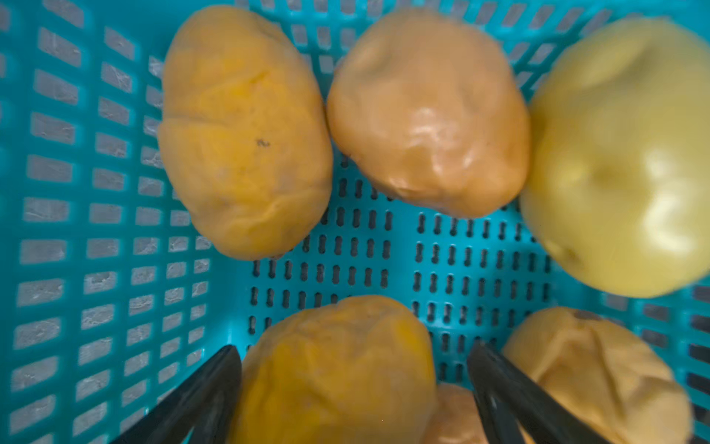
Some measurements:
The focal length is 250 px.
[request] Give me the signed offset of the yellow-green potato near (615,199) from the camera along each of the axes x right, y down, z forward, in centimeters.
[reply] (8.9, -0.8, 8.4)
